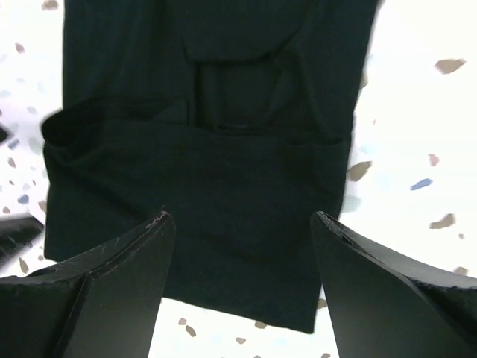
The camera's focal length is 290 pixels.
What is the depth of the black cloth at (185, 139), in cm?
23.9
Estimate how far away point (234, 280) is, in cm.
26.0
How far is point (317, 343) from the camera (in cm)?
26.3
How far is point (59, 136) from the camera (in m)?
0.253
